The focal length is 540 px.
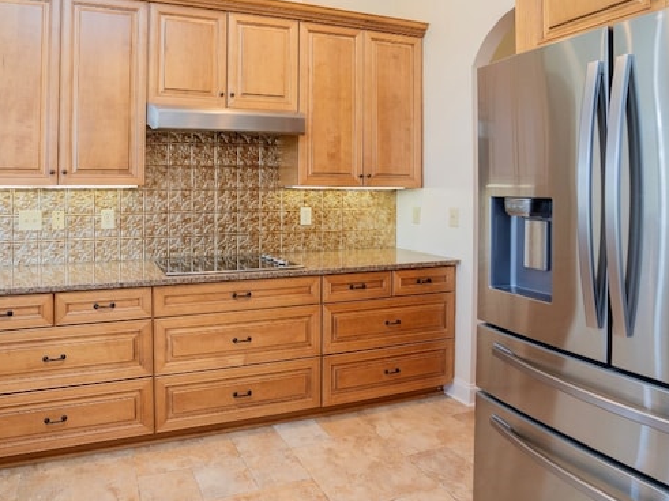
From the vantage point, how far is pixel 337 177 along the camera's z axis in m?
3.36

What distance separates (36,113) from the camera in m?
2.66

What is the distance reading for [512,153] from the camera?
1610mm

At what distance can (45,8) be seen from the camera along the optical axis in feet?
8.66

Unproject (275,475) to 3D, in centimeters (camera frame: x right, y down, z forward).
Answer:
(-27, 101, 244)

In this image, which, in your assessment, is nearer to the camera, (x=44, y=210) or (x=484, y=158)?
(x=484, y=158)

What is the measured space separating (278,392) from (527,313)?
1.68 m

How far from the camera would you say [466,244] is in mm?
3296

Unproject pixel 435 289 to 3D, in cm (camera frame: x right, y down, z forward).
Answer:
(62, 24, 333)

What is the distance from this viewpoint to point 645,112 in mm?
1244

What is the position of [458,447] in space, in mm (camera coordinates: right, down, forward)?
(620, 987, 2750)

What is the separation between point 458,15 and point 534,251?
219cm

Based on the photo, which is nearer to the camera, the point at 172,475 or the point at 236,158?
the point at 172,475

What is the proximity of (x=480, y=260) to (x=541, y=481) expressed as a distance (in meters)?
0.67

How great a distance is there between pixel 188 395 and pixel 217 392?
0.15 metres

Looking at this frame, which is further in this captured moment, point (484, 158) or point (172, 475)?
point (172, 475)

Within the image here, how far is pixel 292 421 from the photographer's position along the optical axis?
3010 millimetres

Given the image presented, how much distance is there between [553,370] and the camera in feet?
4.98

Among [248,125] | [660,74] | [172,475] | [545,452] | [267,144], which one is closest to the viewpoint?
[660,74]

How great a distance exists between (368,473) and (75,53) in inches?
99.7

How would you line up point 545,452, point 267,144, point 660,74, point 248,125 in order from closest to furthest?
point 660,74, point 545,452, point 248,125, point 267,144

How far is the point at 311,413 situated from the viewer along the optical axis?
307 cm

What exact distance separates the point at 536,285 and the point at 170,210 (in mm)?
2291
